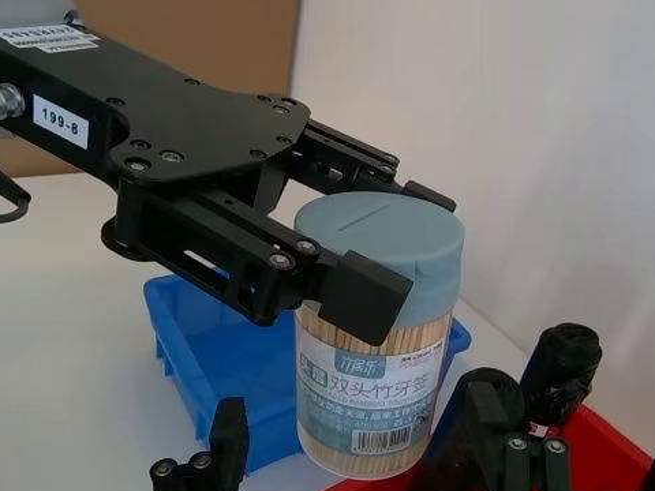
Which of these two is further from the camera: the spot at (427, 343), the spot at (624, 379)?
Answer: the spot at (624, 379)
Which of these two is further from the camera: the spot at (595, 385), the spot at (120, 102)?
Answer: the spot at (595, 385)
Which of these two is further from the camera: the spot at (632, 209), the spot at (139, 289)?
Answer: the spot at (139, 289)
